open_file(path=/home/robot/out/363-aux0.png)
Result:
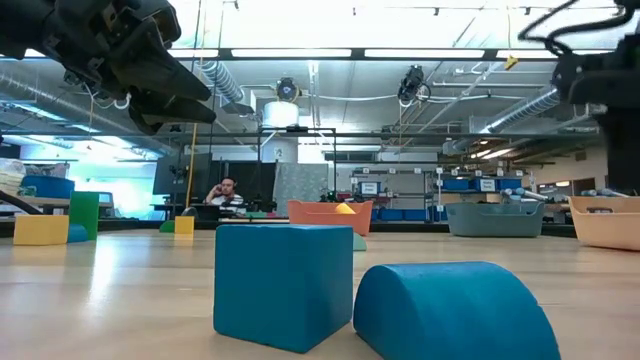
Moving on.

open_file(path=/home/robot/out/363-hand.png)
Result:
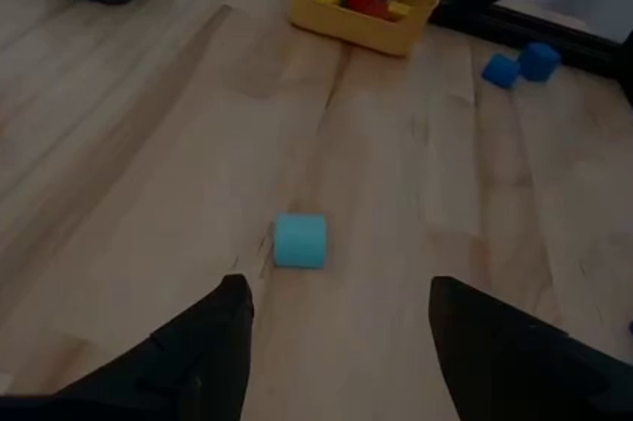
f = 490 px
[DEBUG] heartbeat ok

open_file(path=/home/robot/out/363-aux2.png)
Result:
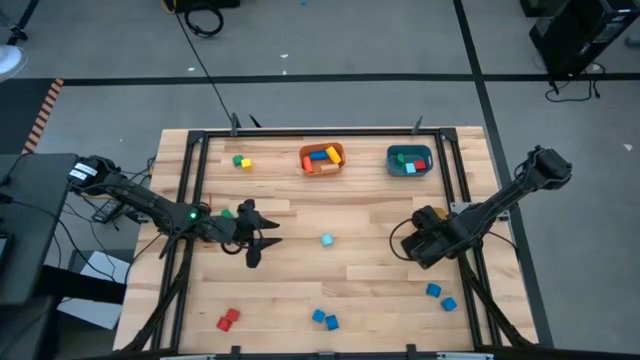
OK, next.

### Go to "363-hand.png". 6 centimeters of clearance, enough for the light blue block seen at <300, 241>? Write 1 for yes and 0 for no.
1

